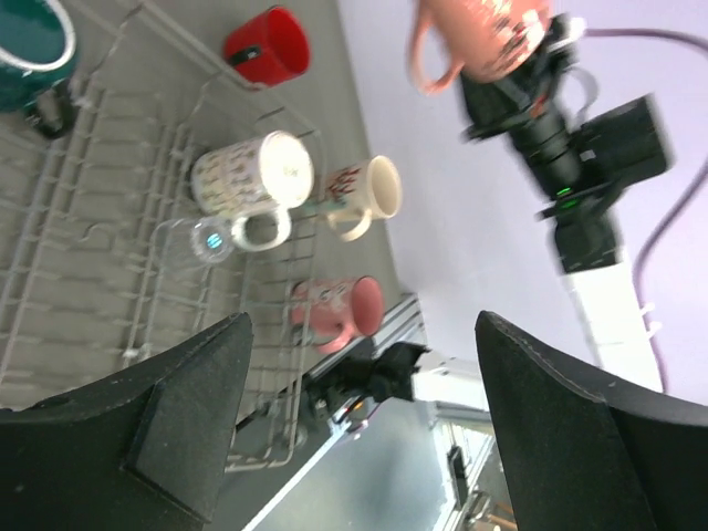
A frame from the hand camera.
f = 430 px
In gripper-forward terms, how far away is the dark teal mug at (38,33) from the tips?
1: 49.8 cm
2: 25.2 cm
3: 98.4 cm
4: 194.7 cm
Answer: 2: 25.2 cm
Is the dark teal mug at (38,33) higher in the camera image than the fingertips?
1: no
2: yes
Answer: 2: yes
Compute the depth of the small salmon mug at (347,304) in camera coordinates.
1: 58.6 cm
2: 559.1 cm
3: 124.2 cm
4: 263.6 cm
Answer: 1: 58.6 cm
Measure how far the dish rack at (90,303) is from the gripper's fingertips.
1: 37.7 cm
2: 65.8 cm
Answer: 1: 37.7 cm
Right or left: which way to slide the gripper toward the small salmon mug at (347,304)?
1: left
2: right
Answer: 1: left
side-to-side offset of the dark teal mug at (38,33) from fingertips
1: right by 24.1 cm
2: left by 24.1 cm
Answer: 2: left by 24.1 cm
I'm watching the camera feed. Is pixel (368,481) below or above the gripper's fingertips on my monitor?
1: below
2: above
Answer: 1: below
